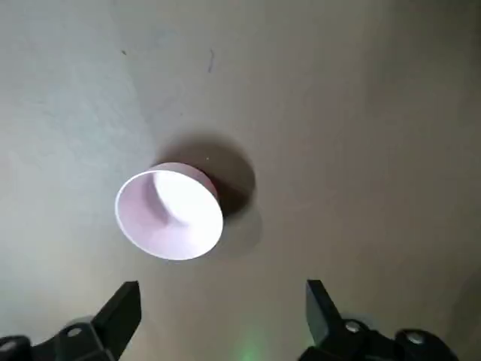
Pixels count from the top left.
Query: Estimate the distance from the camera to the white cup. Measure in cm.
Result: Somewhere near 37.3 cm.
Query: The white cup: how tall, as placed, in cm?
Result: I'd say 4.3 cm.
